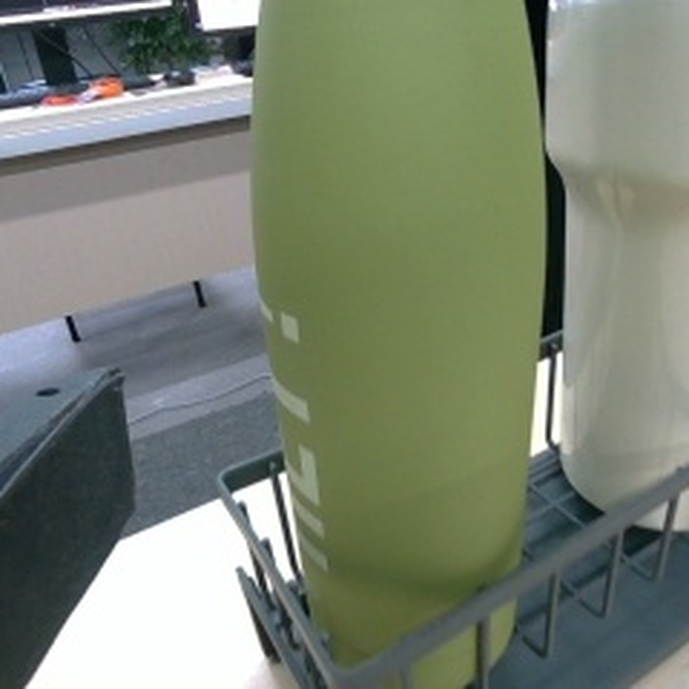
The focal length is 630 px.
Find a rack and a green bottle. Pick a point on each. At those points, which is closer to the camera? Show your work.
Rack: pixel (635, 589), depth ≈ 25.3 cm
Green bottle: pixel (400, 173), depth ≈ 11.4 cm
Depths: 11.4 < 25.3
Closer to the camera: green bottle
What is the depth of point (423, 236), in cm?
11.9
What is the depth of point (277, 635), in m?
0.230
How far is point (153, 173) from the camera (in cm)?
133.8
